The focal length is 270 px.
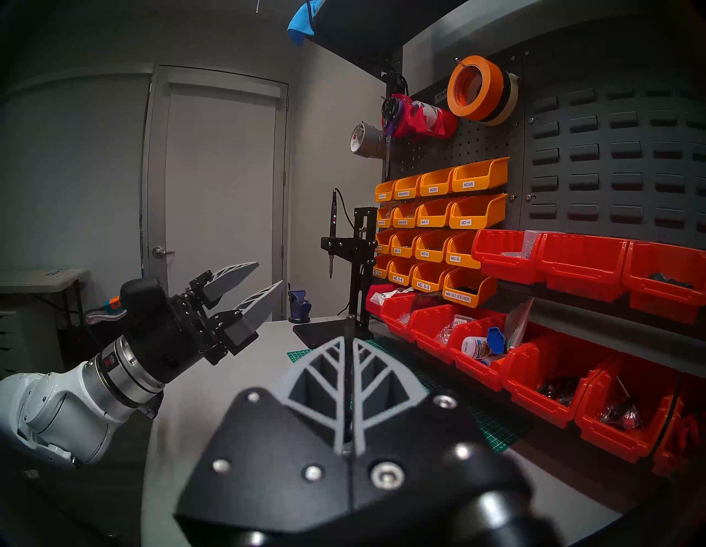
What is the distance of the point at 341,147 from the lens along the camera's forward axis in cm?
142.9

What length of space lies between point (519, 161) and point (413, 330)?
0.394 m

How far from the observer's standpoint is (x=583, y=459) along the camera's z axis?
298 mm

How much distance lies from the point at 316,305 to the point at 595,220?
5.257 feet

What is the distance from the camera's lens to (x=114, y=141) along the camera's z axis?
1.666m

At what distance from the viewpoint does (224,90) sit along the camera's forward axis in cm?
193.2

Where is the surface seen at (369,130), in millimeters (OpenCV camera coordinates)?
(59, -395, 727)

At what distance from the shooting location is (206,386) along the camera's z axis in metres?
0.483

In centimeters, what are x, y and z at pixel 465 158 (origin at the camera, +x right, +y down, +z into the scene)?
(27.5, -26.6, 60.4)

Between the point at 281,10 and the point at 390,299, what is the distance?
2.560 m

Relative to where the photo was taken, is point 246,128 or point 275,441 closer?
point 275,441

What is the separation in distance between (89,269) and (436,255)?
2466mm

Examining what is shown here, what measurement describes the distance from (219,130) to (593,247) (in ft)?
7.867

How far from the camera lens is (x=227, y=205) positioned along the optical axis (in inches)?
82.81

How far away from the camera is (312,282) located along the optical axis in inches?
74.32

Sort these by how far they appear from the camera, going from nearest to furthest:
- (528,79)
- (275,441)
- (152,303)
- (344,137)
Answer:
(275,441) → (152,303) → (528,79) → (344,137)

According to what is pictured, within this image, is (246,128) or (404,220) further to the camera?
(246,128)

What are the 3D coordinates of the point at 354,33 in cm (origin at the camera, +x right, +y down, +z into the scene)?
(1.8, -69.7, 69.0)

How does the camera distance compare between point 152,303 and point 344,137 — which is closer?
point 152,303

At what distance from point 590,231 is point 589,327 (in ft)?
0.580

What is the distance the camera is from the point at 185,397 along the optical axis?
0.440m

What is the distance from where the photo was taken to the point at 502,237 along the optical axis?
1.420ft

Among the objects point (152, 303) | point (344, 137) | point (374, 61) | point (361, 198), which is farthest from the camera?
point (344, 137)
